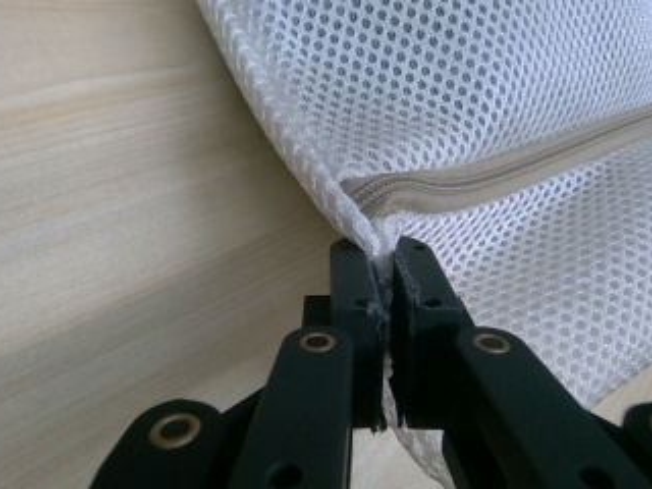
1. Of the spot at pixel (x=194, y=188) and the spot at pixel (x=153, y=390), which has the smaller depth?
The spot at pixel (x=153, y=390) is closest.
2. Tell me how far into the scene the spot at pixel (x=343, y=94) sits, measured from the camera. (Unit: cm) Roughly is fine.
It's 16 cm away.
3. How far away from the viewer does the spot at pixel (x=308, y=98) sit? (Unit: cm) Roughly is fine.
Estimated at 16 cm.
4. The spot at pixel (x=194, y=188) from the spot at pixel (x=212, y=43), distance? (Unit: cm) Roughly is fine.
Roughly 6 cm.
